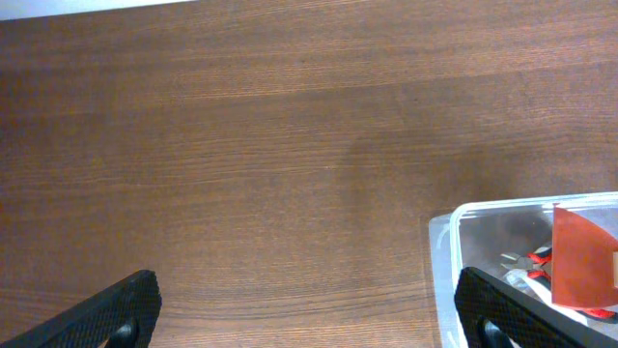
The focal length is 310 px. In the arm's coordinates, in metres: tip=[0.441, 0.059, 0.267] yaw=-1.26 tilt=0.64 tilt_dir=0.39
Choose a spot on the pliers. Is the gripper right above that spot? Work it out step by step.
Pliers: pixel (528, 262)
Spot straight below the gripper: (322, 246)
Error right in the image ≈ 0.224 m
Error up in the image ≈ -0.014 m
Image right, in the arm's axes = (cos(yaw), sin(yaw)) = (cos(-1.26), sin(-1.26)) = (0.306, -0.952)
Image up, in the arm's axes = (-sin(yaw), cos(yaw)) = (0.952, 0.306)
Move = error right · image right + error up · image up = 0.224 · (0.306, -0.952) + (-0.014) · (0.952, 0.306) = (0.055, -0.218) m
New position = tip + move = (0.441, 0.059) + (0.055, -0.218) = (0.496, -0.159) m
Distance to move = √(0.055² + (-0.218)²) = 0.225 m
Lined up (within 0.02 m)? 0.225 ≥ 0.02, so no
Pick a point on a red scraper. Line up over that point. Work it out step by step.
Red scraper: pixel (584, 290)
Spot straight below the gripper: (322, 246)
Error right in the image ≈ 0.250 m
Error up in the image ≈ -0.036 m
Image right, in the arm's axes = (cos(yaw), sin(yaw)) = (cos(-1.26), sin(-1.26)) = (0.306, -0.952)
Image up, in the arm's axes = (-sin(yaw), cos(yaw)) = (0.952, 0.306)
Move = error right · image right + error up · image up = 0.250 · (0.306, -0.952) + (-0.036) · (0.952, 0.306) = (0.042, -0.249) m
New position = tip + move = (0.441, 0.059) + (0.042, -0.249) = (0.483, -0.190) m
Distance to move = √(0.042² + (-0.249)²) = 0.253 m
Lined up already (within 0.02 m)? 0.253 ≥ 0.02, so no
